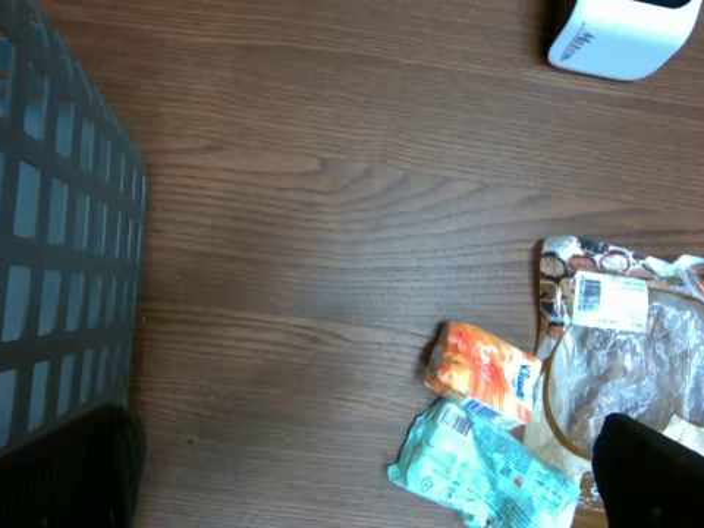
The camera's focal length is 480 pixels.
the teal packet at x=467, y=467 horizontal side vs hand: Right
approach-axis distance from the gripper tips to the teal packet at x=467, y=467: 17.2 cm
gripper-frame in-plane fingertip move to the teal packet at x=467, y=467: 7.3 cm right, 20.9 cm down
